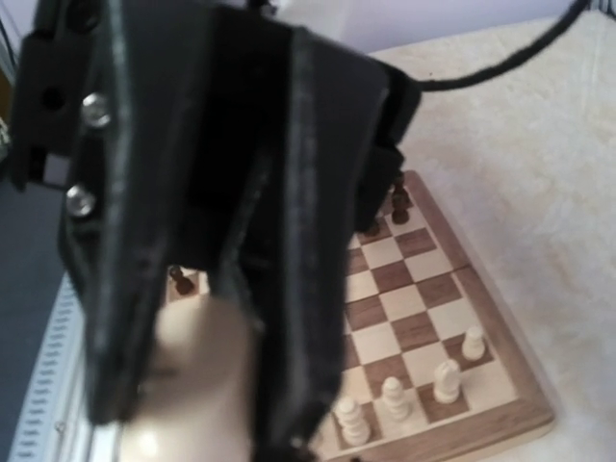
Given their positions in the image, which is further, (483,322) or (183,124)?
(483,322)

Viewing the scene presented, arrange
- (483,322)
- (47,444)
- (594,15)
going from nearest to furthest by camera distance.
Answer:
(483,322), (47,444), (594,15)

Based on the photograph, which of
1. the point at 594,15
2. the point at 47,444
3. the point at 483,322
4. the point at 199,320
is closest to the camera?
the point at 199,320

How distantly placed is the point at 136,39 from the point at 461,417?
1.016 ft

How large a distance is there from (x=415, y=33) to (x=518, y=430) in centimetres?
68.7

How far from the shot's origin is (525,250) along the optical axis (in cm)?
42.1

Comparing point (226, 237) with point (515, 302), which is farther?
point (515, 302)

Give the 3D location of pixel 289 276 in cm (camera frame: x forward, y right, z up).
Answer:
(6.2, -0.2, -0.6)

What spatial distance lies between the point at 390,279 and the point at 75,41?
0.34 metres

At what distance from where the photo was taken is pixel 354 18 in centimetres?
77.1

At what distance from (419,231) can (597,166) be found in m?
0.22

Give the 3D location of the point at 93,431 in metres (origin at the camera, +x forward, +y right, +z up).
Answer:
(0.388, -0.181, -0.173)

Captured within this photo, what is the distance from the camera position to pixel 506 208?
46.3 cm

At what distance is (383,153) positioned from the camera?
0.13m

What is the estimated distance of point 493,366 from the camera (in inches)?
12.85

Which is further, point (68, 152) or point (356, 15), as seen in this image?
point (356, 15)

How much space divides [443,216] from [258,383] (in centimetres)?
40.3

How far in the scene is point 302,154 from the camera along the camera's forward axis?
0.07 m

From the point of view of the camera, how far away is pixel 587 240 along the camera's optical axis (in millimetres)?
412

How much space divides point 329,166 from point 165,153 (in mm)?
27

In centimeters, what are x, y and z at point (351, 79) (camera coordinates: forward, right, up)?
(9.6, 1.0, 3.1)

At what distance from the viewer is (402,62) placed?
0.72 metres

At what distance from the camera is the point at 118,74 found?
0.07m
